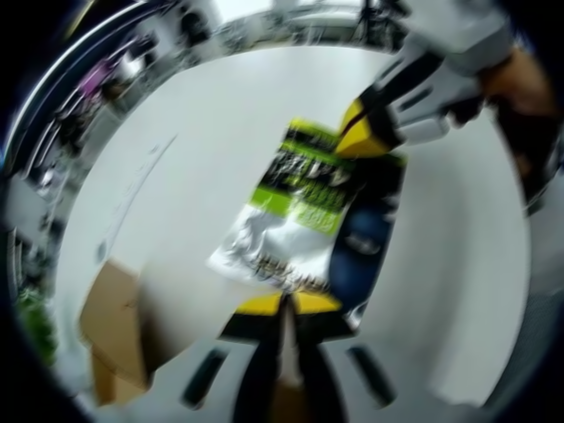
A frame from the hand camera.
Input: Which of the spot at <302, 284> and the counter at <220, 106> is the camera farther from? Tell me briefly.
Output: Looks like the counter at <220, 106>.
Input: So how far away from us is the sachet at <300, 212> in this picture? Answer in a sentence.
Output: It's 15.0 centimeters away.
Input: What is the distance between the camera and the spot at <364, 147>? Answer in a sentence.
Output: The spot at <364, 147> sits about 12.8 centimeters away.
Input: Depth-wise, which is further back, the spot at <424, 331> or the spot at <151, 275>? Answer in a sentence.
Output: The spot at <151, 275>, it's more distant.
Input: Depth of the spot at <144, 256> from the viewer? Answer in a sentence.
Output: I'd say 16.4 centimeters.
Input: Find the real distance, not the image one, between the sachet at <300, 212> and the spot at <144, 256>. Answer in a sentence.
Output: I get 18.5 centimeters.
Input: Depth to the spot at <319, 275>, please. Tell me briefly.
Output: About 12.6 centimeters.
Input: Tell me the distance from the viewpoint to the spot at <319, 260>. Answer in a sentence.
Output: That's 13.1 centimeters.
